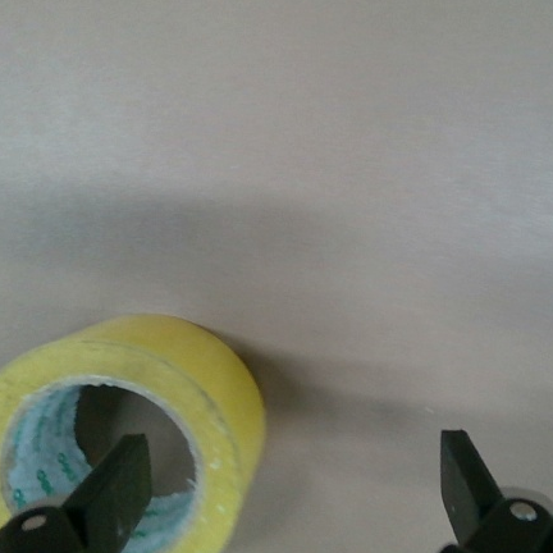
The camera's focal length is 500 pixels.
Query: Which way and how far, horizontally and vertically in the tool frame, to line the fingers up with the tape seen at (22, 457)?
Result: 11.2 centimetres to the left, then 2.4 centimetres down
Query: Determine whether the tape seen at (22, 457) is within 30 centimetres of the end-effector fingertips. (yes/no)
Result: yes
